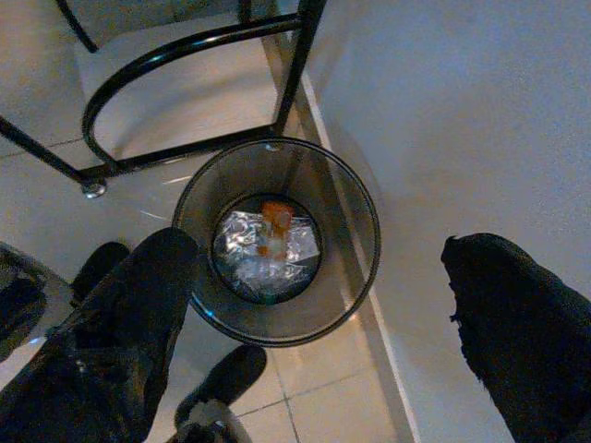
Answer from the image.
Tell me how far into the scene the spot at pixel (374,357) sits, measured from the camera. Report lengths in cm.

69.9 cm

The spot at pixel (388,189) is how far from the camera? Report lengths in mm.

476 mm

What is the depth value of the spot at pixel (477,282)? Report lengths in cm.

8.5 cm

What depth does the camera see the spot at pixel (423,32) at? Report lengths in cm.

33.1 cm

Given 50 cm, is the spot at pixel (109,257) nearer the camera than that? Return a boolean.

False

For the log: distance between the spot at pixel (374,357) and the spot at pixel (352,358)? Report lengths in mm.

43 mm

